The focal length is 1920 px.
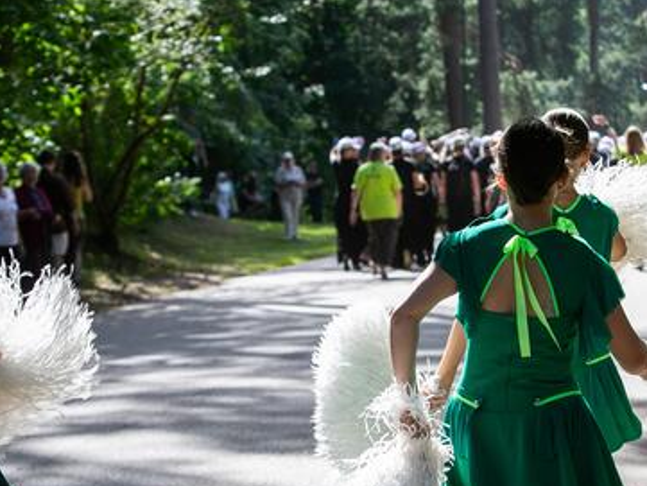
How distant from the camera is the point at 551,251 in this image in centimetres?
512

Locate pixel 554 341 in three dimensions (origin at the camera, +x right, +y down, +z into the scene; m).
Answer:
(0.62, 0.26, 5.13)

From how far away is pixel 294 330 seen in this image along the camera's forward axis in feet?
59.9

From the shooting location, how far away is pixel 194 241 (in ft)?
120

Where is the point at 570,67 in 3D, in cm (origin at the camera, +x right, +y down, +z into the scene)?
(988, -702, 7664)

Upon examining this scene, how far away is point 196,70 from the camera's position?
2942 cm

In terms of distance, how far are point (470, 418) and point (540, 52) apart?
69.8 m

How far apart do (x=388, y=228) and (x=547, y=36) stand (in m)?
51.2

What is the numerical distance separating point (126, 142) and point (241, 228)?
13.4 m

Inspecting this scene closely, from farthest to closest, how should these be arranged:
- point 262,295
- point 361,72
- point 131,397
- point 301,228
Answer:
point 361,72
point 301,228
point 262,295
point 131,397

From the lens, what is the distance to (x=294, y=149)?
171ft

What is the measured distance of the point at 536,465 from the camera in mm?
5095

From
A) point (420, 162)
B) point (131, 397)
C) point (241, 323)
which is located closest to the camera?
point (131, 397)

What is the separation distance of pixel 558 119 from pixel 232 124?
38477 millimetres

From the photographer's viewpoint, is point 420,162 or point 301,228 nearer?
point 420,162

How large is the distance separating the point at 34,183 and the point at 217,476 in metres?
12.1

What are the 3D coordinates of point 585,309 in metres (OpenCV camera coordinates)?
(0.70, 0.18, 5.17)

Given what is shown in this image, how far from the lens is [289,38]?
47333mm

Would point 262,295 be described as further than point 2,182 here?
Yes

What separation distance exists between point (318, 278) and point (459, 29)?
28681 millimetres

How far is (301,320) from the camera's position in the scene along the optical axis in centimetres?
1953

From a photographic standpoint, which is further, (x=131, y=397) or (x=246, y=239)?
(x=246, y=239)

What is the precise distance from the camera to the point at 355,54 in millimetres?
56460
